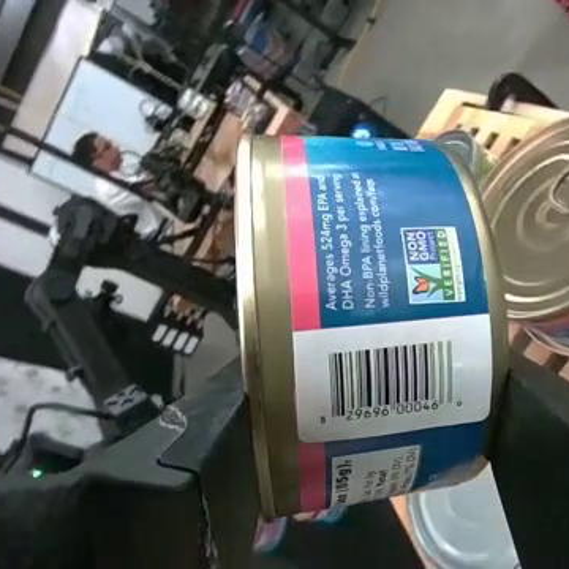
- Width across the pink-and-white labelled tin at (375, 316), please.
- Around 1.8 in
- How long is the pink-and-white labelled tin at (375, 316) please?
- Around 2.8 in
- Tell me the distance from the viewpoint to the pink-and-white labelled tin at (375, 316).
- Around 3.3 in
